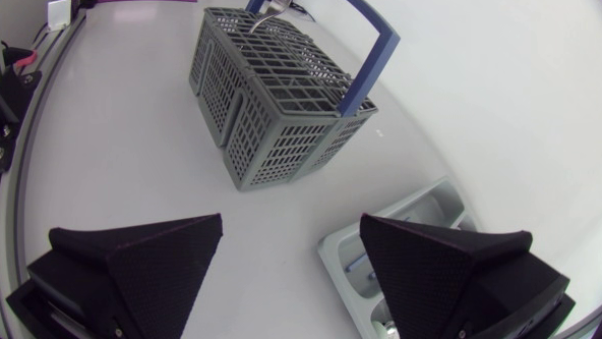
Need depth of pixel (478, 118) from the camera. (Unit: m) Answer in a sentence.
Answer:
Seen from the camera, pixel (478, 118) lies at a depth of 0.517 metres.
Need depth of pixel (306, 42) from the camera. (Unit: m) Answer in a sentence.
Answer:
Seen from the camera, pixel (306, 42) lies at a depth of 0.284 metres.
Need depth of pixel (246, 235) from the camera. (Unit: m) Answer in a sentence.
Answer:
Seen from the camera, pixel (246, 235) lies at a depth of 0.223 metres.
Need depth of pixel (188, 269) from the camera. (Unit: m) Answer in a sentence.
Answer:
Seen from the camera, pixel (188, 269) lies at a depth of 0.068 metres.
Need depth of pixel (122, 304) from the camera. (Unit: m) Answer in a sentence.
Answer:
Seen from the camera, pixel (122, 304) lies at a depth of 0.033 metres.
